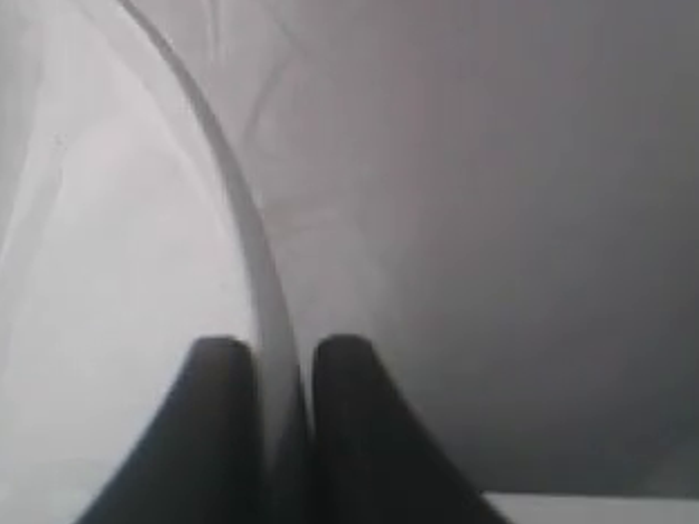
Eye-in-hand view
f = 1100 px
measured depth of the surface at 659,146: 475 mm
the surface at 563,32 z-depth: 446 mm
the surface at 464,160 depth from viewpoint: 497 mm
deeper of the surface at 325,390 and the surface at 229,16: the surface at 229,16
the surface at 202,363 z distance from camera: 108 mm
3D dist the surface at 464,160 to the surface at 229,16: 123 mm
